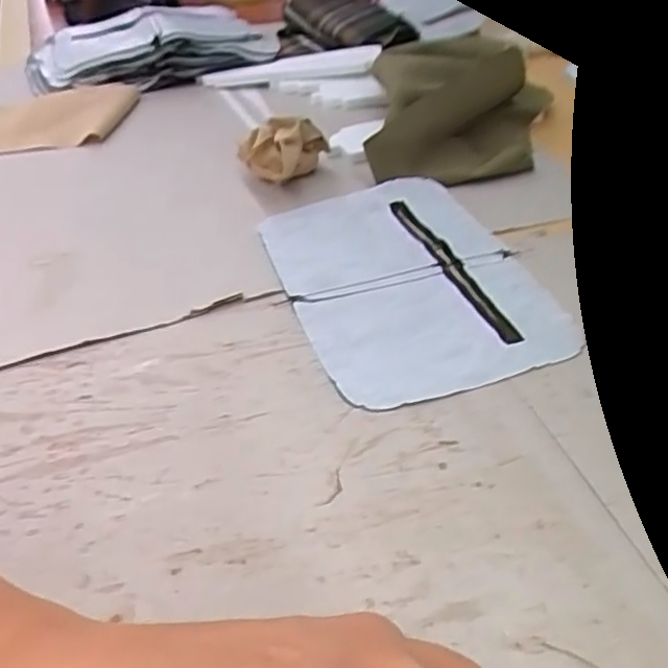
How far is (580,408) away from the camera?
0.953 feet

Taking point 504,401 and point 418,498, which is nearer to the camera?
point 418,498

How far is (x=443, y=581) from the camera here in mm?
230

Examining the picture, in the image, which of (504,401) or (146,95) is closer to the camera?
(504,401)

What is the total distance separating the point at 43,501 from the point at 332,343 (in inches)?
5.84

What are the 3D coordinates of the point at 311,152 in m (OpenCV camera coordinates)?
(-0.016, -0.129, 0.466)

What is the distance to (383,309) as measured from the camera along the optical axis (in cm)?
35.2

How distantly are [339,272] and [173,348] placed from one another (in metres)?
0.105

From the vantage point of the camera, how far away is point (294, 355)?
32.8cm

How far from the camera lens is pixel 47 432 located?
11.40 inches

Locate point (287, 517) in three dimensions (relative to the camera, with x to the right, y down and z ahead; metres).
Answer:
(-0.018, 0.070, 0.252)

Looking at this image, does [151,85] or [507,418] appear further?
[151,85]

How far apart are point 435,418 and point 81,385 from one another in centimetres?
16.7

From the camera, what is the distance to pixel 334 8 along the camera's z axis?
0.689 meters

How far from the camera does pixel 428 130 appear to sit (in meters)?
0.466

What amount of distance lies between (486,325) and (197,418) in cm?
15.0

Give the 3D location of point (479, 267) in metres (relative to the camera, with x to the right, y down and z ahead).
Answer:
(0.083, -0.038, 0.375)

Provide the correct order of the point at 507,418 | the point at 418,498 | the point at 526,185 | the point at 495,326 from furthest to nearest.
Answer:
the point at 526,185 → the point at 495,326 → the point at 507,418 → the point at 418,498

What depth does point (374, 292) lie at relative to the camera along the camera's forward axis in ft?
1.194

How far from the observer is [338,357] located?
0.325 meters

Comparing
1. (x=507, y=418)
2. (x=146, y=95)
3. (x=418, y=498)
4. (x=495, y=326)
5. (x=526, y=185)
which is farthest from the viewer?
(x=146, y=95)

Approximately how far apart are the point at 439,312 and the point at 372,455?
0.102m

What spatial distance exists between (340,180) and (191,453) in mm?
273
